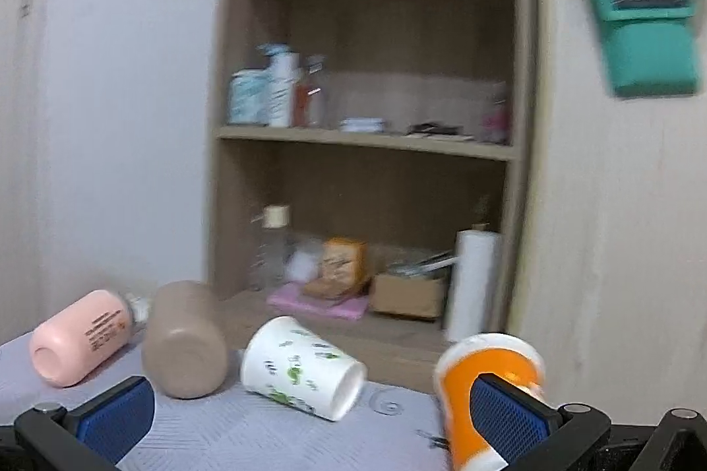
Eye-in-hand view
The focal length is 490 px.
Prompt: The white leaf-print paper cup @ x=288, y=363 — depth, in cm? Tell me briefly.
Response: The estimated depth of the white leaf-print paper cup @ x=288, y=363 from the camera is 38 cm.

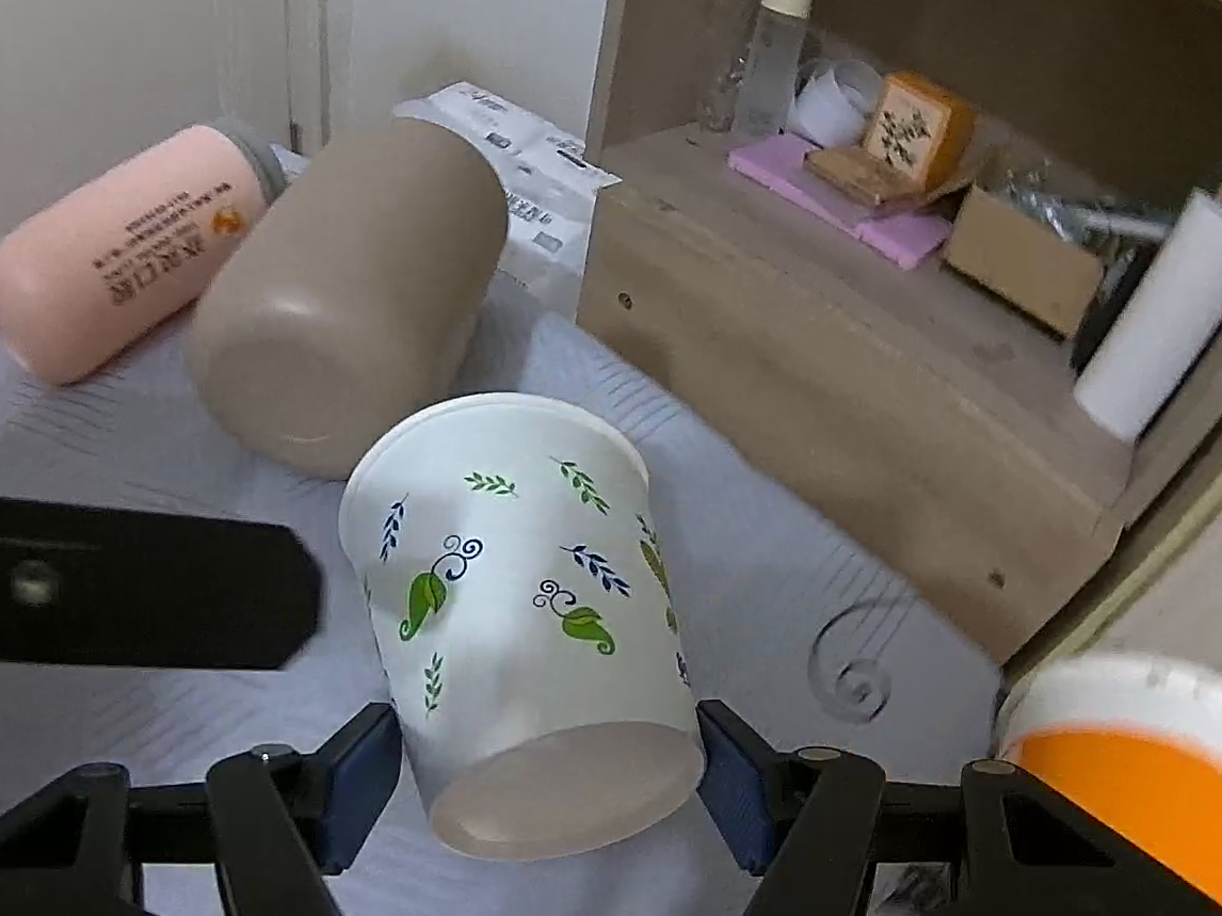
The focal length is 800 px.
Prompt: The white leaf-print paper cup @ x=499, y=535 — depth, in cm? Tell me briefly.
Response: The estimated depth of the white leaf-print paper cup @ x=499, y=535 from the camera is 14 cm.

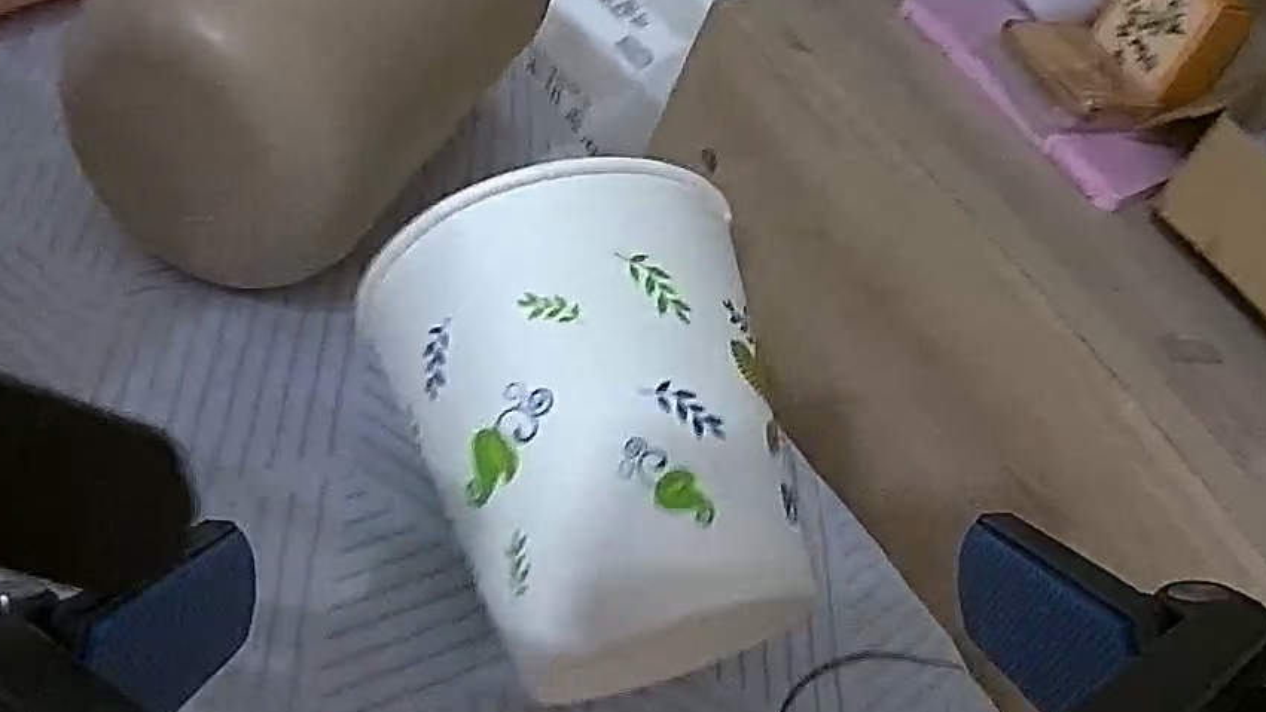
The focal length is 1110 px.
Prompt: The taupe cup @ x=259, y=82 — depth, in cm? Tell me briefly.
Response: The estimated depth of the taupe cup @ x=259, y=82 from the camera is 18 cm.

